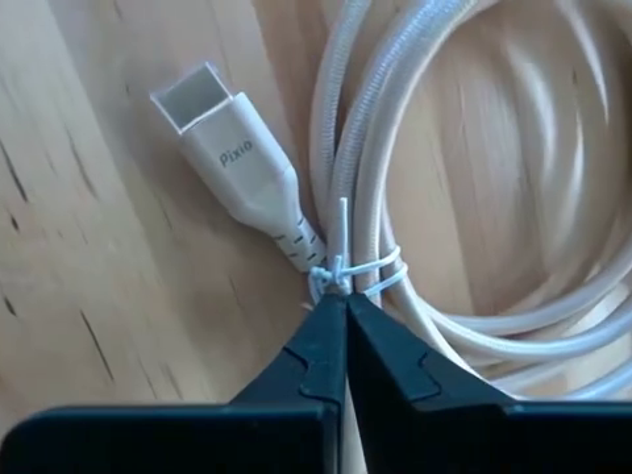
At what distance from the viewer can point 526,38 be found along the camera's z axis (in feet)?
0.438

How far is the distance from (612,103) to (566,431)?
0.498ft

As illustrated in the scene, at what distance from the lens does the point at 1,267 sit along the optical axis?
0.094 metres

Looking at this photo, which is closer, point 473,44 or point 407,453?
point 407,453

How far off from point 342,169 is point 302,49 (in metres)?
0.033

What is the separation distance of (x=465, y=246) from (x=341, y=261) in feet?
0.169

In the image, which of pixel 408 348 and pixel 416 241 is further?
pixel 416 241

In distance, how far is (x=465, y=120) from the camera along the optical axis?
0.432ft

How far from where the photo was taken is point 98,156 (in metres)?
0.097

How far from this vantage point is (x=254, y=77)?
4.19 inches

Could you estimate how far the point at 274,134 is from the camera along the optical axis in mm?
111

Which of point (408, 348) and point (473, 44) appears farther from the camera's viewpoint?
point (473, 44)

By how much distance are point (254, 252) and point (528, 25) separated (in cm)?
10.9

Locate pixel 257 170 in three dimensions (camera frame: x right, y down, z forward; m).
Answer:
(-0.014, -0.016, 0.101)

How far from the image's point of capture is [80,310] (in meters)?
0.102

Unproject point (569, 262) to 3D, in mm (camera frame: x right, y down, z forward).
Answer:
(92, 9, 155)

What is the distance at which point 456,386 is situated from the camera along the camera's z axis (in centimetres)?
6.2

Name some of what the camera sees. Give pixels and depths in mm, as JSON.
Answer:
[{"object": "white connector", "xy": [229, 138], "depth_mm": 97}]
